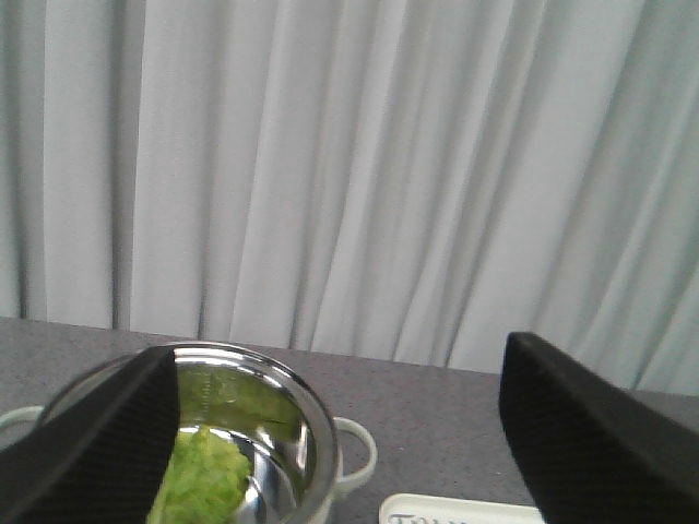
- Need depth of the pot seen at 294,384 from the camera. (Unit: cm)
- around 50.8 centimeters
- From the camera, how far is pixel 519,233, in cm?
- around 73.9 centimeters
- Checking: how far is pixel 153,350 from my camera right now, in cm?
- around 10.8 centimeters
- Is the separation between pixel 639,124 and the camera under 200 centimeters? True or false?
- true
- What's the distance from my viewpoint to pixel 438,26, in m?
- around 0.647 meters
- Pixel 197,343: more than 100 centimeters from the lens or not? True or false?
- false
